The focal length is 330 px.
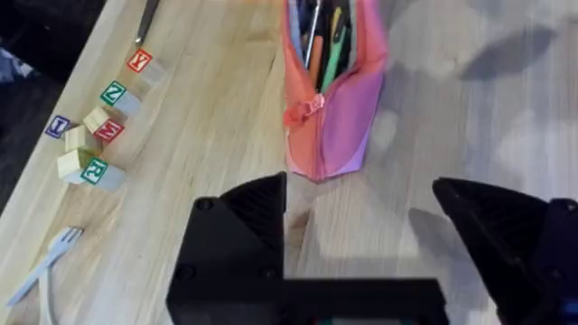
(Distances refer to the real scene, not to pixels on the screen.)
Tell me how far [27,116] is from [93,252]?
1727mm

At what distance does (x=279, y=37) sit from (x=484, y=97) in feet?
0.82

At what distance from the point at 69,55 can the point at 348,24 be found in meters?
1.34

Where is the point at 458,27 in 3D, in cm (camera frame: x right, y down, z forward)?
(19.5, -15.8, 37.4)

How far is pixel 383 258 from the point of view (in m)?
0.31

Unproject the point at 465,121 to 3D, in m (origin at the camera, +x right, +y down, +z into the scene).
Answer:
(0.183, -0.046, 0.337)

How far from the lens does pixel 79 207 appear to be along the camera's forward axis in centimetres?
41.4

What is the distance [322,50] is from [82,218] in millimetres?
350

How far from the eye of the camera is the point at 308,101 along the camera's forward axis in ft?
0.91

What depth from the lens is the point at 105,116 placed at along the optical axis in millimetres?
413

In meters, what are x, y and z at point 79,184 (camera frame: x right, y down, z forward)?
(-0.267, 0.023, 0.425)

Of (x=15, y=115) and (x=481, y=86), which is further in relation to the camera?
(x=15, y=115)

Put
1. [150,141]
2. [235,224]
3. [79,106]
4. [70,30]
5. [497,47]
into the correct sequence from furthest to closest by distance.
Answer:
[70,30]
[79,106]
[150,141]
[497,47]
[235,224]

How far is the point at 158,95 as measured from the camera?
444mm

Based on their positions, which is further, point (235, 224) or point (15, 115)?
point (15, 115)

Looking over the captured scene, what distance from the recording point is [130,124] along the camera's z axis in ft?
1.44

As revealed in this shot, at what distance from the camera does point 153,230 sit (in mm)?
378

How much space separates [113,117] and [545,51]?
0.50 m

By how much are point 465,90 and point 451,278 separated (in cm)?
19.3

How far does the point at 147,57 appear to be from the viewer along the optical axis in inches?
16.93

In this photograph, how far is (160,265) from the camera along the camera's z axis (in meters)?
0.36

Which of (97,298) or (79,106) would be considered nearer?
(97,298)

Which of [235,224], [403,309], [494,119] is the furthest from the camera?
[494,119]
